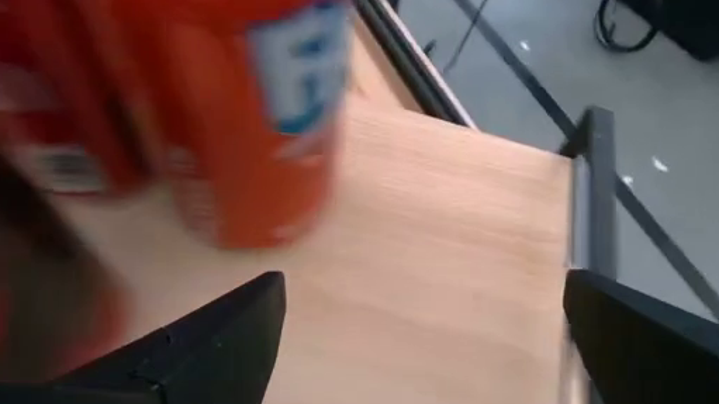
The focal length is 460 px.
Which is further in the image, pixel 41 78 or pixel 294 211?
pixel 294 211

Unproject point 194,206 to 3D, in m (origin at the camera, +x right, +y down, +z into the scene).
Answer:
(-0.055, 0.001, 0.157)

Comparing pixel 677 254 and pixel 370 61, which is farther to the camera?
pixel 677 254

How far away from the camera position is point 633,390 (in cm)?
7.9

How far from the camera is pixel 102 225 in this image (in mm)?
182

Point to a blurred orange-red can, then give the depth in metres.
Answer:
(258,93), 0.112 metres

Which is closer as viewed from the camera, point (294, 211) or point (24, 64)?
point (24, 64)

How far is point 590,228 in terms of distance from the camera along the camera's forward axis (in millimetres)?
161

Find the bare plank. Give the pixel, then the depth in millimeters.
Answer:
[420, 276], 182 millimeters

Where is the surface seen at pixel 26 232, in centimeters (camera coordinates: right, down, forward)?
(-12.5, 1.2, 17.8)

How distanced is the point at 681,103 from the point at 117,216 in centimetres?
205.3

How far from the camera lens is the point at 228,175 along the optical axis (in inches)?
5.37

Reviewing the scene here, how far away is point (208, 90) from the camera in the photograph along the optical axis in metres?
0.110

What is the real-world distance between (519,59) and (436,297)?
1764 millimetres

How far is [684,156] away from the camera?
5.037 feet

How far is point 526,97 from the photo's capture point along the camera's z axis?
5.313ft

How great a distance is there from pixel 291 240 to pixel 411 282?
5.0cm

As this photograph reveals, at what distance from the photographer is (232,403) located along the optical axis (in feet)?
0.263
